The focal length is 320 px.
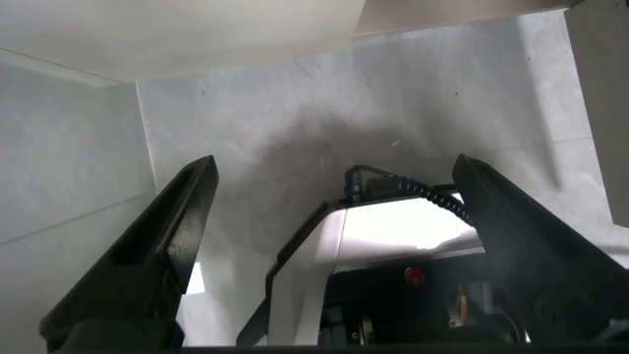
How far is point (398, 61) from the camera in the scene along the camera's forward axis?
672mm

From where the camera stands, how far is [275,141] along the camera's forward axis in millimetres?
697

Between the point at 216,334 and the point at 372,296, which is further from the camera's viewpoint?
the point at 216,334

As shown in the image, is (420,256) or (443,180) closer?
(420,256)

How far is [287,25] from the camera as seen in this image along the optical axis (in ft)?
1.32

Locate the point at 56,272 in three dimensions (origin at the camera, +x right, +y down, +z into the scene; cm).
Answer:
(-34.9, 12.3, 43.7)

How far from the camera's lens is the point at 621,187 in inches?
21.88

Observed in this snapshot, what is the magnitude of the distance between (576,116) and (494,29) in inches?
10.22

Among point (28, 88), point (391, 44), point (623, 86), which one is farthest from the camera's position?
point (391, 44)

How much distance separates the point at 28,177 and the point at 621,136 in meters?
0.89

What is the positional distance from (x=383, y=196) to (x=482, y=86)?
1.299 ft

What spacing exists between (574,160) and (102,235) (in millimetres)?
949

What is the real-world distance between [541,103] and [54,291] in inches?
36.59

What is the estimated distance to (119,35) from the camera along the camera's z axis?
1.166 feet

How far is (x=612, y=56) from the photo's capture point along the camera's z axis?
0.50m

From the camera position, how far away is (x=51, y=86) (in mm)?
459

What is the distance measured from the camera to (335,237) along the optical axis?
1.576ft

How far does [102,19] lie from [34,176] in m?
0.25

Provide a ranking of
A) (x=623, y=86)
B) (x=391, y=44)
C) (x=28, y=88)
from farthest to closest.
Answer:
(x=391, y=44) > (x=623, y=86) > (x=28, y=88)

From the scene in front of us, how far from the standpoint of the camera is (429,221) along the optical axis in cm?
47.1

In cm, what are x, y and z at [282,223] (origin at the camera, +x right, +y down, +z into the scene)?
(-6.6, 9.2, 72.5)

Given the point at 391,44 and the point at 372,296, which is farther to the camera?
the point at 391,44

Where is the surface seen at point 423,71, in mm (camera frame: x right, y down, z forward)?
(234, -235, 675)
